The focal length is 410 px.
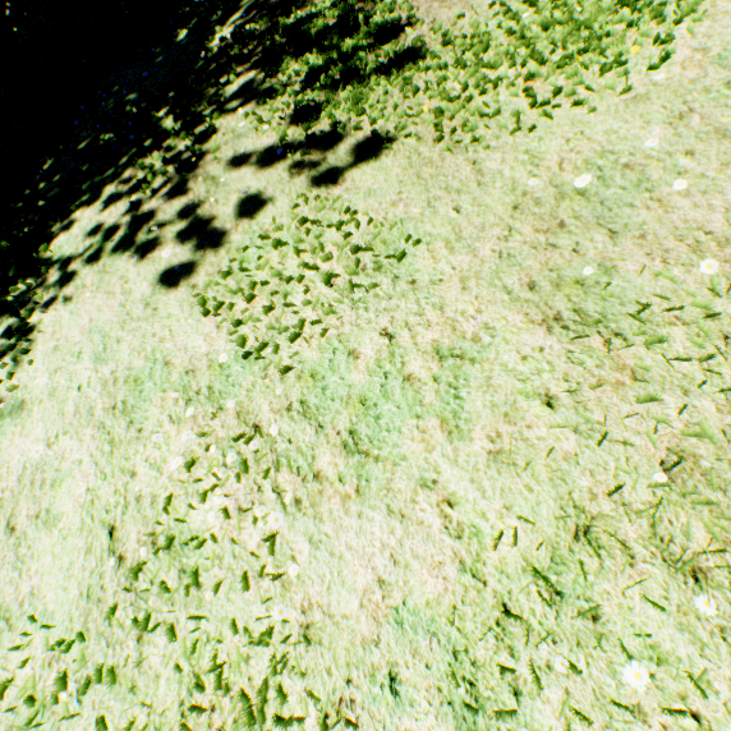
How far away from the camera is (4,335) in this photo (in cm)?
480

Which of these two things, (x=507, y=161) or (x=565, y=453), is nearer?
(x=565, y=453)

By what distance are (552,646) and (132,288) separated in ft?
14.8

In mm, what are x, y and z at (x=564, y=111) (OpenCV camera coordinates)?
(1507, -1927, 3046)

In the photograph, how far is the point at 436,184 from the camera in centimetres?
327

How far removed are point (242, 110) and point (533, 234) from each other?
4.01 meters

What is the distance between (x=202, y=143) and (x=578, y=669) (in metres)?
5.92

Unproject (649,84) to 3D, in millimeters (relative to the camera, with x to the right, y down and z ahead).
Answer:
(2000, -1976, 2824)

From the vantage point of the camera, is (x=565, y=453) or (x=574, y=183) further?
(x=574, y=183)

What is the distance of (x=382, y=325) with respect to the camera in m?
2.83

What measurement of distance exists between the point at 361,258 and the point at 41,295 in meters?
4.29

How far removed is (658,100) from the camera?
2750 mm

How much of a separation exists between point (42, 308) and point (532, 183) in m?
5.49

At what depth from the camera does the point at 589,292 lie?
241cm

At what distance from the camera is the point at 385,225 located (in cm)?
329

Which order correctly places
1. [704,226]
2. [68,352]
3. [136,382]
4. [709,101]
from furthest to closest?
[68,352] → [136,382] → [709,101] → [704,226]

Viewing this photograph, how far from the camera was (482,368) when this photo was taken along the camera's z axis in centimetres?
244

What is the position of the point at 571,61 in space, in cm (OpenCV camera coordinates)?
(162, -239, 314)

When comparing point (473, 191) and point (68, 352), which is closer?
point (473, 191)

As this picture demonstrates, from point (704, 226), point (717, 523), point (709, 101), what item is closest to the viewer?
point (717, 523)

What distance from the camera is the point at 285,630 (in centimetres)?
230

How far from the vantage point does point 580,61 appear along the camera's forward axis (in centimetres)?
308

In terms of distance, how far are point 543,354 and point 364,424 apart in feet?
3.67
